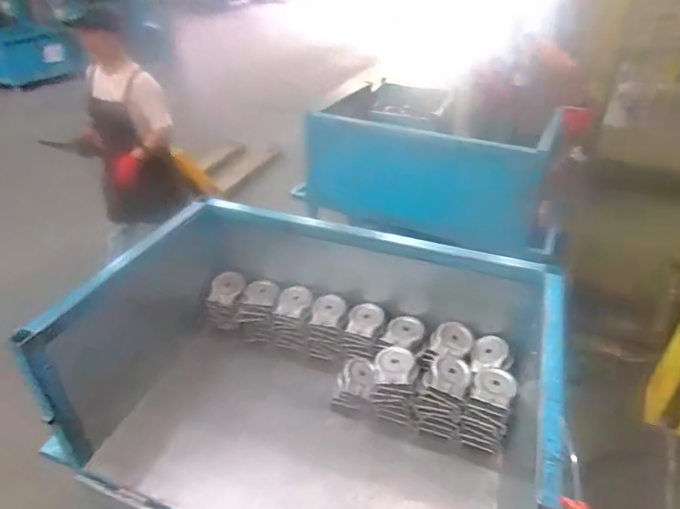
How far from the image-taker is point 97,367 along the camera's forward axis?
1062 mm

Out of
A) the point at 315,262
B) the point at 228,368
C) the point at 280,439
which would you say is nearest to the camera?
the point at 280,439

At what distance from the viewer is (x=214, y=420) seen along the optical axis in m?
1.199

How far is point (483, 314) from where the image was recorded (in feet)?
4.480

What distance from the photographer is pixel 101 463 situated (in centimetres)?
108.1

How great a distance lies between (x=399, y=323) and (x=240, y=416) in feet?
1.555

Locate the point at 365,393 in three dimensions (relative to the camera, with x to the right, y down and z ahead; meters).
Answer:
(0.063, 0.343, 1.185)

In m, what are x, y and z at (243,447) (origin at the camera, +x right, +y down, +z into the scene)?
(-0.231, 0.464, 1.151)

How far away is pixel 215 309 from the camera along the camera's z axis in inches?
53.98

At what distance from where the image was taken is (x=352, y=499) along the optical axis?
1.055 metres

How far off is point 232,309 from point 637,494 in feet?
3.411

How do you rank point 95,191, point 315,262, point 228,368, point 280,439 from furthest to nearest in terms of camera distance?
1. point 315,262
2. point 228,368
3. point 280,439
4. point 95,191

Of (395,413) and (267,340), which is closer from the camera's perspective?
(395,413)

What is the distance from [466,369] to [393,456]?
26.6cm

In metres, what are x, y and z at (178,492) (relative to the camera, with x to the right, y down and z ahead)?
(-0.356, 0.523, 1.058)

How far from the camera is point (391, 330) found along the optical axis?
1.284 meters

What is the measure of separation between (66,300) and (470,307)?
102.2 cm

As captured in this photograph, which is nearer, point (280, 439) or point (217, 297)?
point (280, 439)

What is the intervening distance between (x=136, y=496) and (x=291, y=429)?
1.187ft

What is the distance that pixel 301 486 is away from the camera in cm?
108.1

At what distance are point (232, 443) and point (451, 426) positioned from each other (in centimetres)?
52.3

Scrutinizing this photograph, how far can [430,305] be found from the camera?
4.806 feet

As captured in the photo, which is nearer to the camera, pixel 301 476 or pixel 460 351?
pixel 301 476
